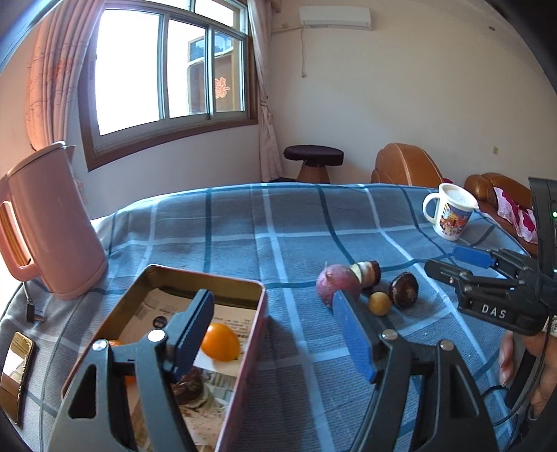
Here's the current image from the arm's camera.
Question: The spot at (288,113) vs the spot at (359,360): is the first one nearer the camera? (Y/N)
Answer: N

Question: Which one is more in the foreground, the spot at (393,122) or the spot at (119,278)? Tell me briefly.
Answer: The spot at (119,278) is the nearer one.

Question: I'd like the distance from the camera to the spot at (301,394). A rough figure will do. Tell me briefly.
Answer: That's 0.15 m.

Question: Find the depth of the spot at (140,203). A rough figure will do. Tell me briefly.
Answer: The depth is 0.36 m.

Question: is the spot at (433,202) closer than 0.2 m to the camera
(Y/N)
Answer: N

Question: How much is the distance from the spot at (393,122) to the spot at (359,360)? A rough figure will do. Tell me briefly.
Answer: It's about 2.56 m.

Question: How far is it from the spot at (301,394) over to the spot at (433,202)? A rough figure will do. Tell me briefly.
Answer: Straight line: 0.47 m.

